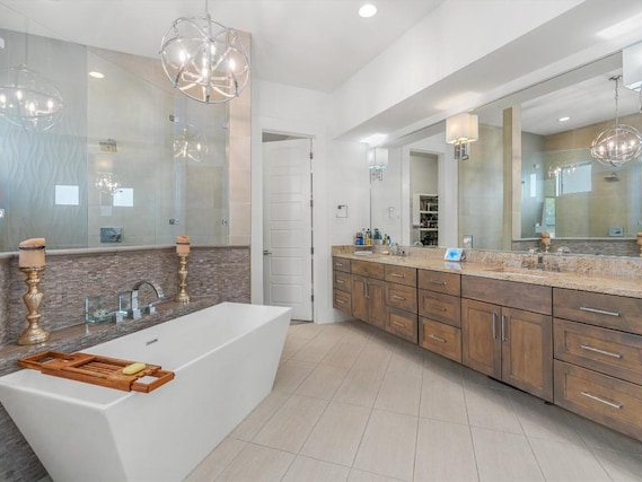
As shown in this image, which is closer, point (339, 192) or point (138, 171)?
point (138, 171)

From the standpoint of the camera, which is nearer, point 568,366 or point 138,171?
point 568,366

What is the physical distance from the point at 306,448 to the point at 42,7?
391cm

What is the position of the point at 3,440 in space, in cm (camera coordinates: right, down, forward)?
(-148, 93, 144)

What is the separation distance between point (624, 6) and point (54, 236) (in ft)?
13.0

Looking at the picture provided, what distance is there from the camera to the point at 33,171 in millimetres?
2311

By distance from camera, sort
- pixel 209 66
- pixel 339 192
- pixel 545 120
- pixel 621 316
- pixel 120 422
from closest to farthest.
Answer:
pixel 120 422, pixel 621 316, pixel 209 66, pixel 545 120, pixel 339 192

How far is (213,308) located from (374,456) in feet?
5.56

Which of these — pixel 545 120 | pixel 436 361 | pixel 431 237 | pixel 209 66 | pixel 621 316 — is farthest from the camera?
pixel 431 237

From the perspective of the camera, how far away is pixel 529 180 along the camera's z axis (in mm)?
2735

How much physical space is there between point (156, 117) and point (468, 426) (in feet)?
12.0

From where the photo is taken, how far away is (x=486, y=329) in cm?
230

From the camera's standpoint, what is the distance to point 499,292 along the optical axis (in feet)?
7.30

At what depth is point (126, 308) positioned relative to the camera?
2274mm

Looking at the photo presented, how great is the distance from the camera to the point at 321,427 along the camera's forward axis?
2.02m

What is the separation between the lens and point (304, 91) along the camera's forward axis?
4272mm

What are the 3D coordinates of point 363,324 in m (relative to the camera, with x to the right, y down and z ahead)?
(0.58, 1.15, 4.35)

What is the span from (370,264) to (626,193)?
2169 millimetres

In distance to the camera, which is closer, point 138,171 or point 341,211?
point 138,171

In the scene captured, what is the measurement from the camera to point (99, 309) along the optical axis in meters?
2.14

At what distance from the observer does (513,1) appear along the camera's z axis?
2045 mm

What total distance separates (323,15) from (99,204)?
258cm

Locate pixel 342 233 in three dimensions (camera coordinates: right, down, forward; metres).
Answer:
(0.30, -0.11, 4.46)
